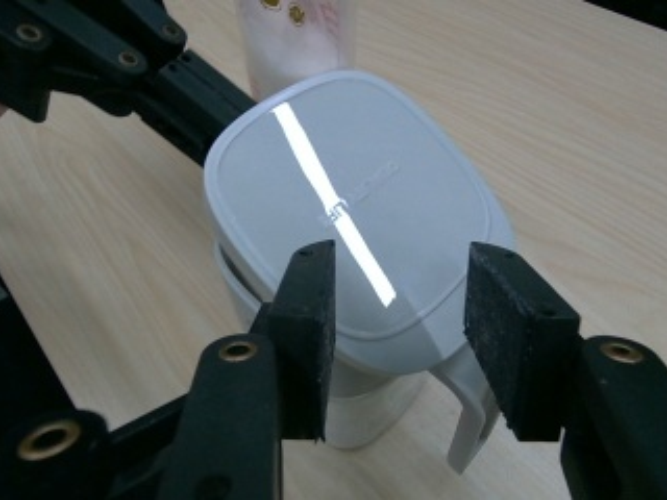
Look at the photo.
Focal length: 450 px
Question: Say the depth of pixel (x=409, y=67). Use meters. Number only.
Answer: 0.41

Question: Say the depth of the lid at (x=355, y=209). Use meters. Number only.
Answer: 0.14

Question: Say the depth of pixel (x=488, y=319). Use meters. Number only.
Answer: 0.09

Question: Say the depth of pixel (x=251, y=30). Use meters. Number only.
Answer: 0.25

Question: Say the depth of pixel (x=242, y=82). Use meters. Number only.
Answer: 0.40

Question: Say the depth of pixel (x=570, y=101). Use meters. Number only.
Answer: 0.37

